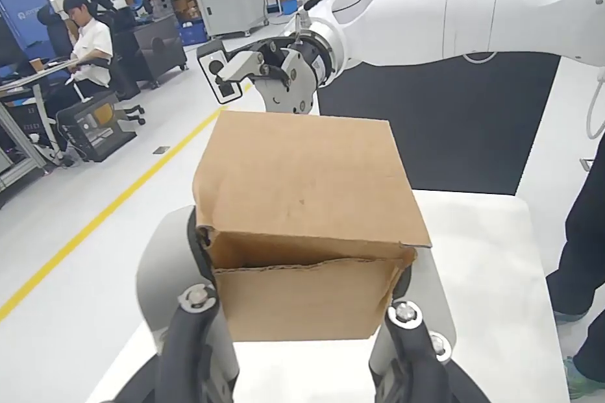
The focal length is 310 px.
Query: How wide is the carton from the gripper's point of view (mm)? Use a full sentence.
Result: Edge to edge, the carton spans 76 millimetres.
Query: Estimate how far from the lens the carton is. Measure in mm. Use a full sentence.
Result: The carton sits 112 millimetres from the camera.
